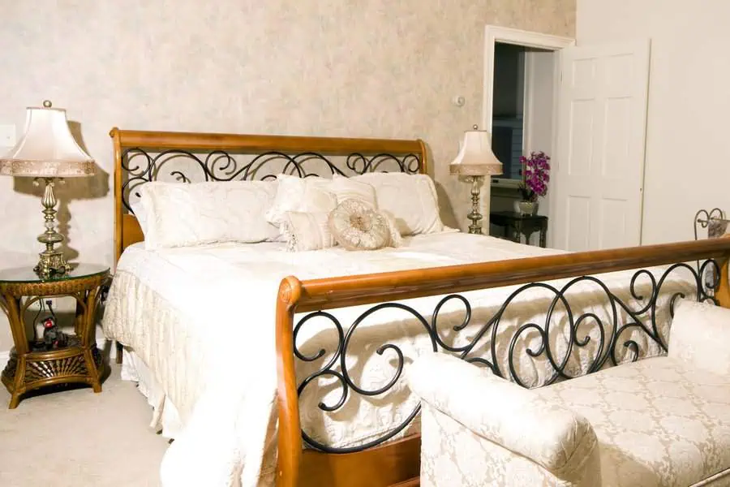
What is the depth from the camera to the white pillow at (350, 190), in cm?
345.1
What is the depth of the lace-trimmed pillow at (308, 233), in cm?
307.8
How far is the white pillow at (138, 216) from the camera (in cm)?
328.5
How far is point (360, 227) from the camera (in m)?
3.043
